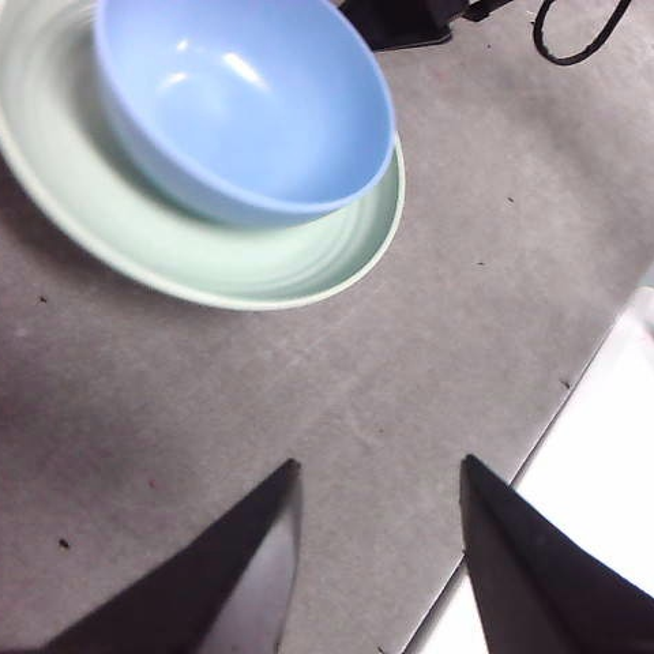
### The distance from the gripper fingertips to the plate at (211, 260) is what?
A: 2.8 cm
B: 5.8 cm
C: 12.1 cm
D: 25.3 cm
D

